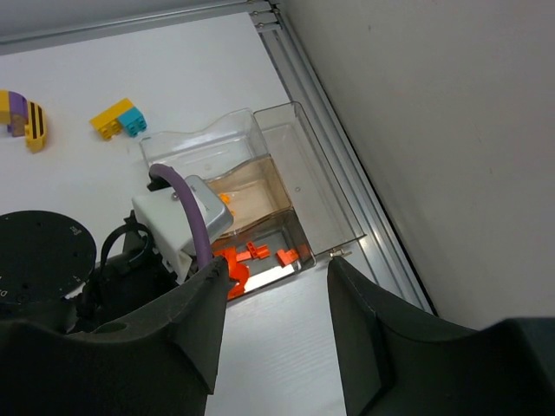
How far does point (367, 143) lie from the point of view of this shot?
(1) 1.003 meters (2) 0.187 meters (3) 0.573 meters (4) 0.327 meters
(3)
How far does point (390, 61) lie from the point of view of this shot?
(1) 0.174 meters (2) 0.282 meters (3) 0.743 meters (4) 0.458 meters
(4)
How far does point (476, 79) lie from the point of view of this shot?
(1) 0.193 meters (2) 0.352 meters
(2)
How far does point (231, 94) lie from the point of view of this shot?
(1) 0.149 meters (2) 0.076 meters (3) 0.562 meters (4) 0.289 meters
(3)
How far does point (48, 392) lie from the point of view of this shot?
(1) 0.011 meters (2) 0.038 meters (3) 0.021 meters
(2)
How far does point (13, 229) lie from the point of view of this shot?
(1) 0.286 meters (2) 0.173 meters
(2)
